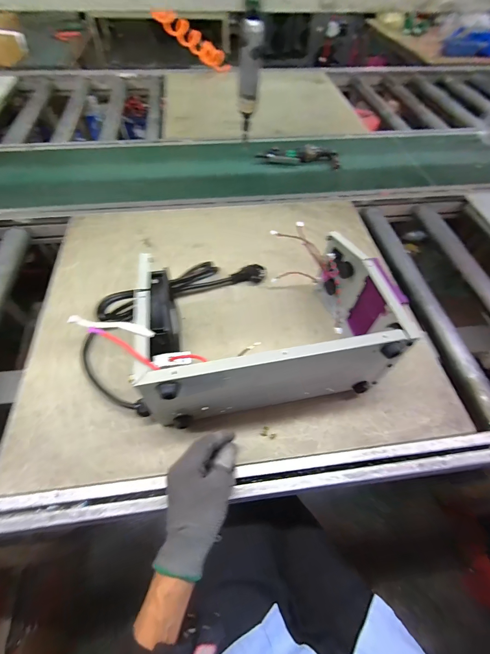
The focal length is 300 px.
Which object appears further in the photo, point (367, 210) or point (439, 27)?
point (439, 27)

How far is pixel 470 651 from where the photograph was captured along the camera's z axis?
34.83 inches

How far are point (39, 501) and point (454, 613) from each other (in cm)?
122.5

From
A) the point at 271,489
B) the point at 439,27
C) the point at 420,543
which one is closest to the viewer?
the point at 271,489

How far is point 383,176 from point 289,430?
0.939m

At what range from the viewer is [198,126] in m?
1.025

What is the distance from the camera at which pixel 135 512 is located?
15.48 inches

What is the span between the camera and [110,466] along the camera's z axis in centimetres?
41.9

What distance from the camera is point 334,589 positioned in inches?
17.57

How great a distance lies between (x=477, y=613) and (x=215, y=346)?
115.7 centimetres

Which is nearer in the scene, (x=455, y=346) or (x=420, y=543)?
(x=455, y=346)

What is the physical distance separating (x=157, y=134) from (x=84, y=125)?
2.653 ft

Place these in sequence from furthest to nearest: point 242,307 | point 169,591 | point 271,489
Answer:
point 242,307, point 271,489, point 169,591

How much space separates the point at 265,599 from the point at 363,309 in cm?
44.8

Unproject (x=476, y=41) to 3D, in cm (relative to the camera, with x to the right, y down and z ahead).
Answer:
(109.4, -135.0, 142.9)

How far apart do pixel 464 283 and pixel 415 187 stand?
383 mm

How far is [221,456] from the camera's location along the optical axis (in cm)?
38.2

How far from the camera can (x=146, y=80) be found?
4.309 feet

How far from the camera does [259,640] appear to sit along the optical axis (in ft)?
1.331

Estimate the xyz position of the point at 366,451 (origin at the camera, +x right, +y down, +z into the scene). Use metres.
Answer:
(0.178, 0.182, 0.443)

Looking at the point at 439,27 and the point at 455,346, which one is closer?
the point at 455,346

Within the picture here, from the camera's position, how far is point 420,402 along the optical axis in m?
0.489

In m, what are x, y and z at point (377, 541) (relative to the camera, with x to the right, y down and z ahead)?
(0.459, 0.744, 1.049)
